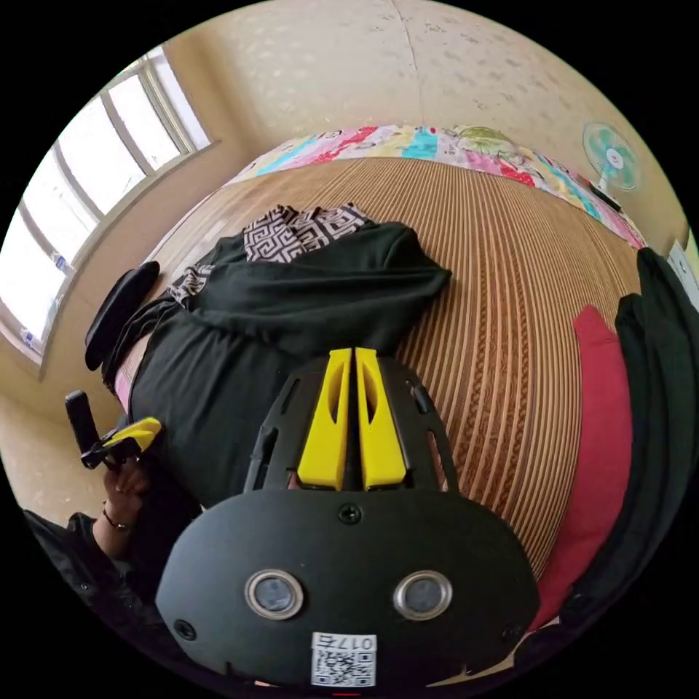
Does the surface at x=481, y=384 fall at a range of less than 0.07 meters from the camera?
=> no
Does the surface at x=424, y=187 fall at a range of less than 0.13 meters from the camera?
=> no
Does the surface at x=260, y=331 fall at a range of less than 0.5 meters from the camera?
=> yes
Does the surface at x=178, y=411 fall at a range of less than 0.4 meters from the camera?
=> yes
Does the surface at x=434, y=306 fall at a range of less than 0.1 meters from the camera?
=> no
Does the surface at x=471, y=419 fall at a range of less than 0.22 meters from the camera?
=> yes
